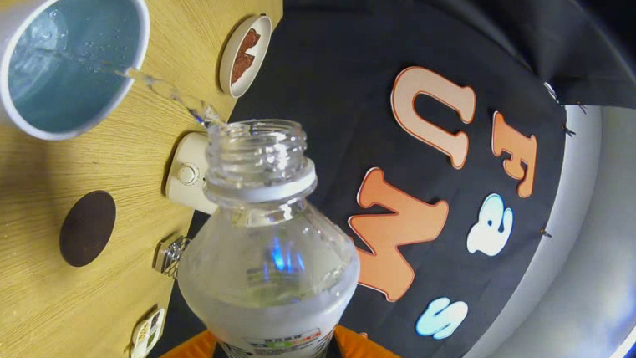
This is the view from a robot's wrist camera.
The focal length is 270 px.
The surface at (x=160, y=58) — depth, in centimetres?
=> about 27.7 cm
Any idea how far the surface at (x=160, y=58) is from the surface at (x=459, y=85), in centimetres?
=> about 87.9 cm
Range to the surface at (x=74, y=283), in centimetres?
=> about 22.8 cm
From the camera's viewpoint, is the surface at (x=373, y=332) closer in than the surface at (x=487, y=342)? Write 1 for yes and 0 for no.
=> 1
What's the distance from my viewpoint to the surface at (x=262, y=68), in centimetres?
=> about 68.4 cm
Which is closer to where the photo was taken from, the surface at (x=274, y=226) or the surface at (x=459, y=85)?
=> the surface at (x=274, y=226)
